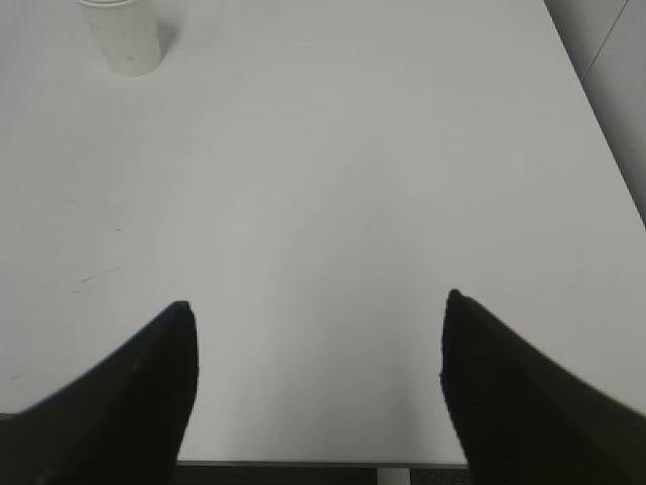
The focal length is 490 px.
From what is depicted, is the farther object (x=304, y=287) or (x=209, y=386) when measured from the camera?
(x=304, y=287)

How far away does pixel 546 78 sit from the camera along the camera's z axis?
52.3 centimetres

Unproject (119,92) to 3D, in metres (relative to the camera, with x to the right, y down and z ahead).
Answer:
(-0.198, -0.127, 0.480)

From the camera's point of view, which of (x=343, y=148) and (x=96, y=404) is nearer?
(x=96, y=404)

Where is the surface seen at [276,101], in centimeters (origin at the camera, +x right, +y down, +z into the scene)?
(-4.8, -12.0, 48.3)

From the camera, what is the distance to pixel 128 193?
1.343ft

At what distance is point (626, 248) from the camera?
0.40 metres

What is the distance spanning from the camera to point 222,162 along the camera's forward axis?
435 mm

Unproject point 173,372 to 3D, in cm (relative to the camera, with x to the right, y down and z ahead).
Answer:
(-3.1, 3.0, 10.2)

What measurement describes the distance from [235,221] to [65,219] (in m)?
0.13

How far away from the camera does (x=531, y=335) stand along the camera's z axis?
354 millimetres

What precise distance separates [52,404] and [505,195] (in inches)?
16.00

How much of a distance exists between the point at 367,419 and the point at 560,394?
0.26 metres

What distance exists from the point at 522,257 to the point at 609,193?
0.11 meters

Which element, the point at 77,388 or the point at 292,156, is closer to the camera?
the point at 77,388

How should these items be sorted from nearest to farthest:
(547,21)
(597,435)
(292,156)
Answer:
(597,435) < (292,156) < (547,21)

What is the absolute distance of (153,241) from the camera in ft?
1.26

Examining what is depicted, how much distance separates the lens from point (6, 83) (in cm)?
47.8

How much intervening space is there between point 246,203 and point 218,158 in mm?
57

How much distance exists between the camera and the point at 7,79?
0.48 m

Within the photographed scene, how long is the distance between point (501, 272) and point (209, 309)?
0.726 feet

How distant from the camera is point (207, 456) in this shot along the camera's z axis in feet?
0.98

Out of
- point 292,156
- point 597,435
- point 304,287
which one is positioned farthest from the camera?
point 292,156
